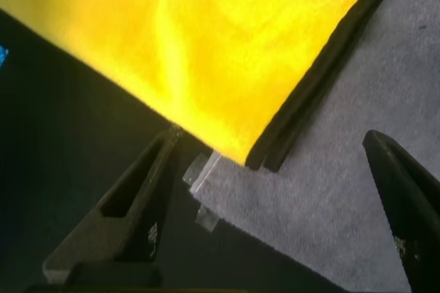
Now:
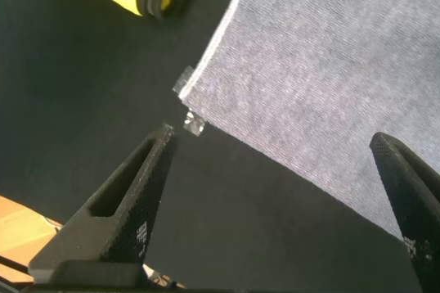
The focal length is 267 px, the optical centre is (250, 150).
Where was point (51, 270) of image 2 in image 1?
on the gripper
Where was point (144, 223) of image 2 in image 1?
on the gripper
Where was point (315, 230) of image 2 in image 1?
out of view
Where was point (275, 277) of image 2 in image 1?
out of view
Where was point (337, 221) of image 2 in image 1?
out of view
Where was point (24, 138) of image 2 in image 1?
out of view
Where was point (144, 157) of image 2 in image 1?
on the gripper
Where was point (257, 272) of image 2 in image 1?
out of view
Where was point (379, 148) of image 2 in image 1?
on the gripper
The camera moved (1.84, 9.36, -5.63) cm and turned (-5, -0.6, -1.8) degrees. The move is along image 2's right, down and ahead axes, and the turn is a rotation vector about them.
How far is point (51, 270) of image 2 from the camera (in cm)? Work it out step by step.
In image 1: it moves with the camera, so can't triangulate
Depth ≈ 6.2 cm
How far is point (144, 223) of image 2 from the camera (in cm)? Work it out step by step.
In image 1: it moves with the camera, so can't triangulate
Depth ≈ 9.2 cm
